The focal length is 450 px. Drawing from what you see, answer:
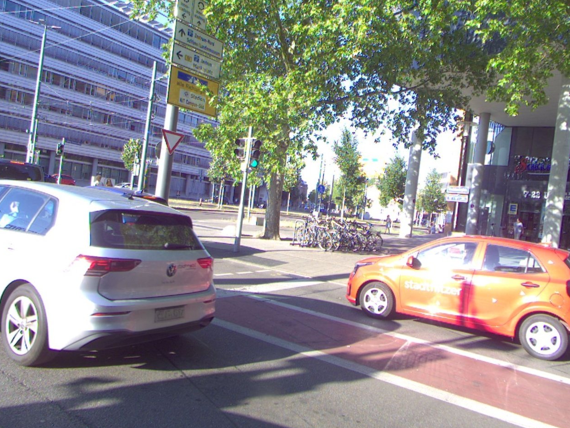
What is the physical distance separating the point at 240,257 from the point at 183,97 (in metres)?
5.71

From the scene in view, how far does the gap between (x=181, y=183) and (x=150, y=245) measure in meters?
78.5

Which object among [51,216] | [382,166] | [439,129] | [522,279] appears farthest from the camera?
[382,166]

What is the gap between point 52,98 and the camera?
59690 mm

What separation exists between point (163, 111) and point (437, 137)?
6150cm

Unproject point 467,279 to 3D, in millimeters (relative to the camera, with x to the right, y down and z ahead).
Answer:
(2608, 901, 6344)

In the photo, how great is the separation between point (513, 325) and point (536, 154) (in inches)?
1489

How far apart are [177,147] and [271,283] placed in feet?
24.4

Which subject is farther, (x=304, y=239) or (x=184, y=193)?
(x=184, y=193)

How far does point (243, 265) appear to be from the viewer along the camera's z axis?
1149 centimetres

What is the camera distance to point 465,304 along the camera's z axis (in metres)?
6.43

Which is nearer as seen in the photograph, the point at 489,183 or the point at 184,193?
the point at 489,183

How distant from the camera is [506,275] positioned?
24.1 feet

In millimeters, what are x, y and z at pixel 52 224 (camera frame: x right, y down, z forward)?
(-2016, 87, 4020)

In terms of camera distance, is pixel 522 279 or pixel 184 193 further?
pixel 184 193

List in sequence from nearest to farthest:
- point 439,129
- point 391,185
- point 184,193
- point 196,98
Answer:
point 196,98, point 439,129, point 391,185, point 184,193

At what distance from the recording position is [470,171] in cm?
3928

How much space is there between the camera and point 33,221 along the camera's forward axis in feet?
15.2

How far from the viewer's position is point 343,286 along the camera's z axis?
9973 mm

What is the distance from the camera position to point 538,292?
5.91 metres

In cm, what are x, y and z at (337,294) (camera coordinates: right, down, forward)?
(103, 151, 887)

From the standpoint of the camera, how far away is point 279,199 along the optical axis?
704 inches

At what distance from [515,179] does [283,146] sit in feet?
90.3
